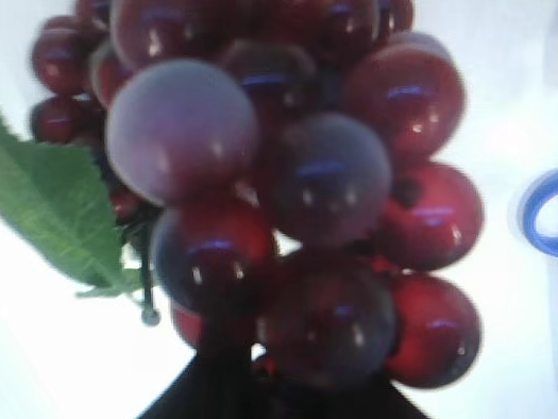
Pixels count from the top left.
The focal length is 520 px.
<question>How far away does the point at (533, 309) sit from the point where this was shot (mm)? Leave out the unit.</question>
<answer>232</answer>
<question>Estimate the distance between the camera and the point at (294, 336). Measure in mm. Leave out the unit.</question>
<answer>83</answer>
<question>what is distance between the point at (45, 4) and the point at (533, 309)
Measure in mm. Leave out the unit.</question>
<answer>227</answer>
<question>Report the depth value at the point at (10, 274). Measure in mm. Leave out the unit.</question>
<answer>228</answer>
<question>How far apart are the point at (516, 352) and the point at (294, 336) in real space, point to point (mm)? Leave out the unit.</question>
<answer>197</answer>
